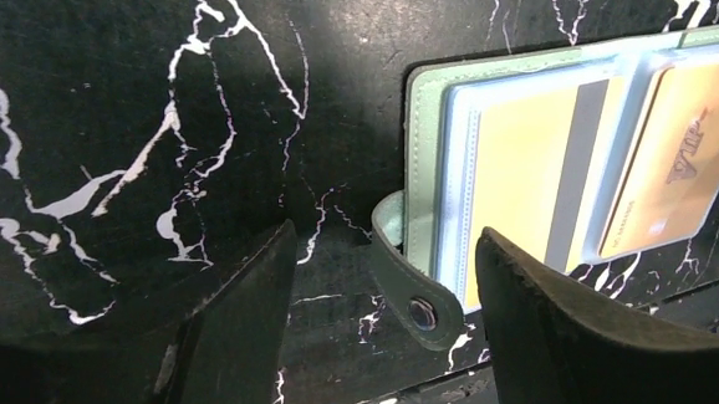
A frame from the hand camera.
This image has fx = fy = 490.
With the gripper as reference, the gold-orange credit card at (703, 106) sits to the right.
Seen from the camera, the gold-orange credit card at (703, 106) lies at a depth of one hundred seventy-six millimetres.
